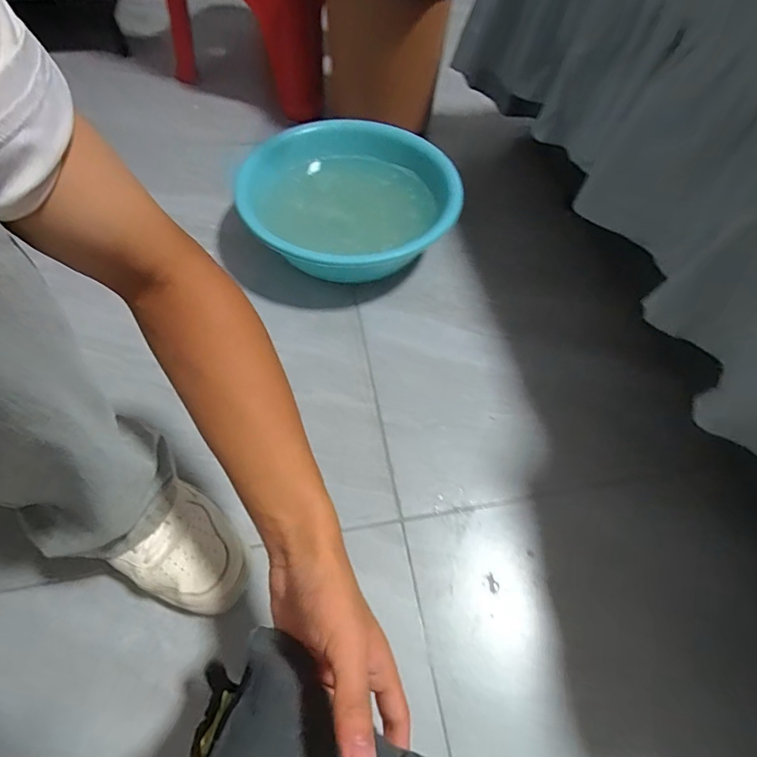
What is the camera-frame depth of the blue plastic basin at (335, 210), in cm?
75.8
